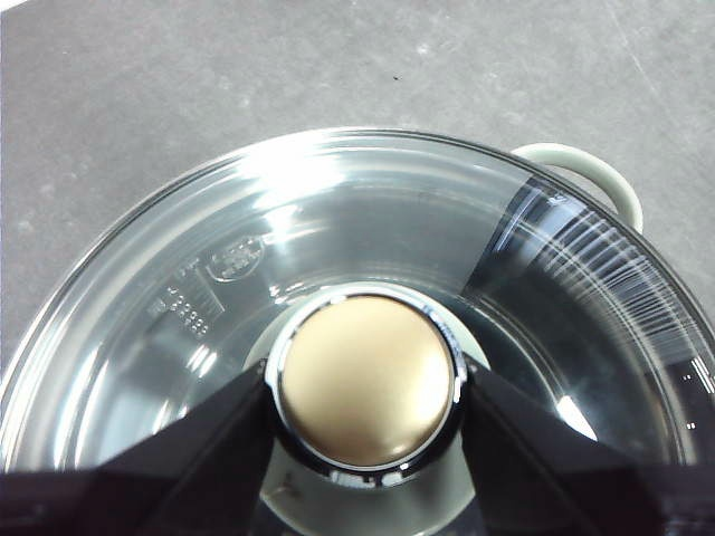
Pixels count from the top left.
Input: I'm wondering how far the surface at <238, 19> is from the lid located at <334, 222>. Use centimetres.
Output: 31
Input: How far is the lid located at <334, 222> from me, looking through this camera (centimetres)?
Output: 23
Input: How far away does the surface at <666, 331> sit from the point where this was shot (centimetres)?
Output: 19
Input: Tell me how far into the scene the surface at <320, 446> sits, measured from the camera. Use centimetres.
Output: 10
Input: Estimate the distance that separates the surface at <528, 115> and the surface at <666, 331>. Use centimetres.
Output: 26
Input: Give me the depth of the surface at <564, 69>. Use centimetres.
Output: 42
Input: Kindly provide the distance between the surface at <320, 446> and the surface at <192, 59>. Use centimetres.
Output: 41
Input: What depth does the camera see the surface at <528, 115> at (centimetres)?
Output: 40
